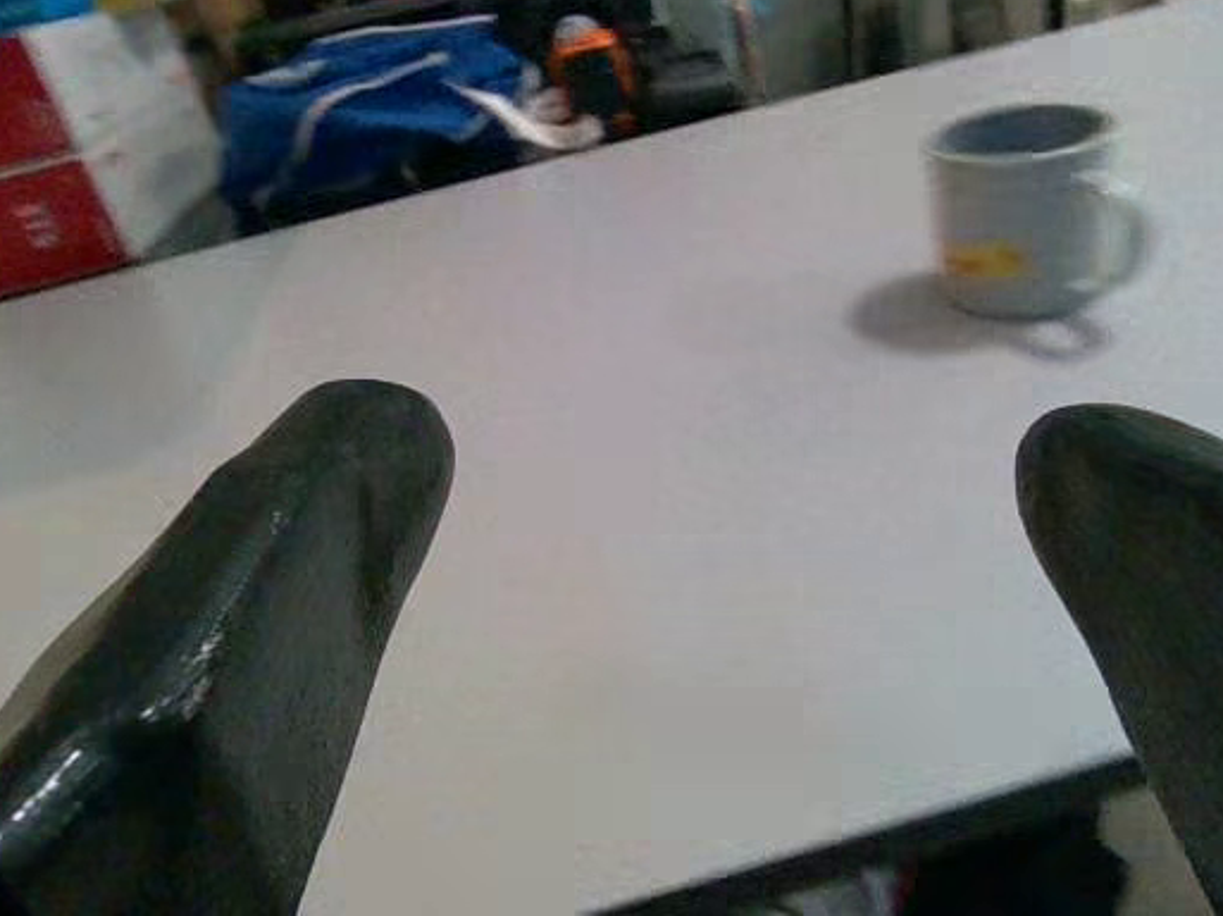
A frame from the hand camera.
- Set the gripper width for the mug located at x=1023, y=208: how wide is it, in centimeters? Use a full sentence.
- The true width of the mug located at x=1023, y=208 is 8.6cm.
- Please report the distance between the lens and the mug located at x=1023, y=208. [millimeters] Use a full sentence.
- The depth of the mug located at x=1023, y=208 is 386mm.
